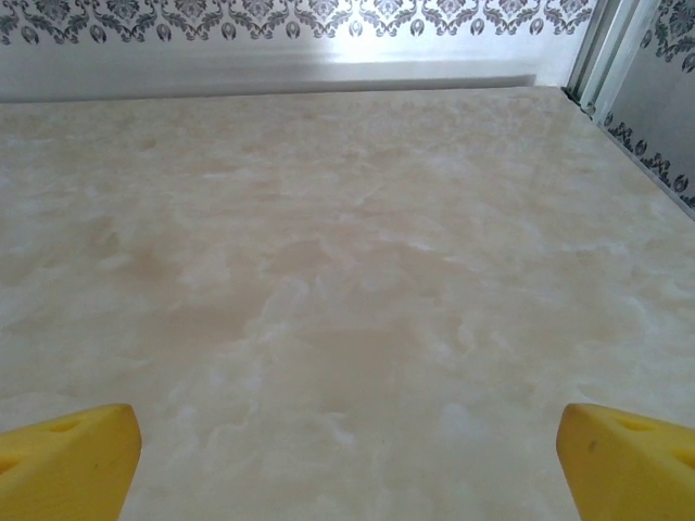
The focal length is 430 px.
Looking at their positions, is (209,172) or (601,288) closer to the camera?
(601,288)

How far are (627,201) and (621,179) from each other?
26mm

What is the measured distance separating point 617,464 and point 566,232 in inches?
8.48

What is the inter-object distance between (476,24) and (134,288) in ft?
1.28

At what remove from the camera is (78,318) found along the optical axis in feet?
0.70

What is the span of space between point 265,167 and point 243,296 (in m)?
0.12

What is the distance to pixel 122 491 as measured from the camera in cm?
8.8

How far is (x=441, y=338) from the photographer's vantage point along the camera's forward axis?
8.22 inches

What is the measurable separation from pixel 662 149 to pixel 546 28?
0.16 metres

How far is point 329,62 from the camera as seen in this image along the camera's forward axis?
0.42 m

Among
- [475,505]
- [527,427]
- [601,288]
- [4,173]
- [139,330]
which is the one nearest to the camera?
[475,505]

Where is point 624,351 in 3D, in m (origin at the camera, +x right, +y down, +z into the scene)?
(0.134, 0.042, 0.204)

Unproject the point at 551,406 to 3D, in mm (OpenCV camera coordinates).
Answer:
(88, 61, 184)

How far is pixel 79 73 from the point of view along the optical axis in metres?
0.41

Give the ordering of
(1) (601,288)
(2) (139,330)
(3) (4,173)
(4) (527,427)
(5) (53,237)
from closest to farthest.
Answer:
(4) (527,427)
(2) (139,330)
(1) (601,288)
(5) (53,237)
(3) (4,173)

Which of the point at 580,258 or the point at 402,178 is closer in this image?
the point at 580,258

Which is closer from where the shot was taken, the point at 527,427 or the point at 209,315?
the point at 527,427

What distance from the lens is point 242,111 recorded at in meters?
0.37

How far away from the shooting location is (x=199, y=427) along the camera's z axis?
17.7 centimetres

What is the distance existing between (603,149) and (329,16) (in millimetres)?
268

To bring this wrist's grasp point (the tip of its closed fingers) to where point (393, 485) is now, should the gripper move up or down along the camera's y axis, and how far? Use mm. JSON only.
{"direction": "down", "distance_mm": 48}

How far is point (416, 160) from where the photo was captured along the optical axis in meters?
0.32

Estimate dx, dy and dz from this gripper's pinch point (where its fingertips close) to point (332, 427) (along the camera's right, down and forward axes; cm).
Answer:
(-0.7, 3.2, 8.4)

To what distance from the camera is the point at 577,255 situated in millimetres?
250

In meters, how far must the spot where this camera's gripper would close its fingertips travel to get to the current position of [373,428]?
0.09

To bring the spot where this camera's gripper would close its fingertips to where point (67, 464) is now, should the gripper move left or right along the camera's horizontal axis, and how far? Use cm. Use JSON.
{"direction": "left", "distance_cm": 4.8}

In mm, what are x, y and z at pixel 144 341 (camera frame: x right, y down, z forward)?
(-98, 37, 206)
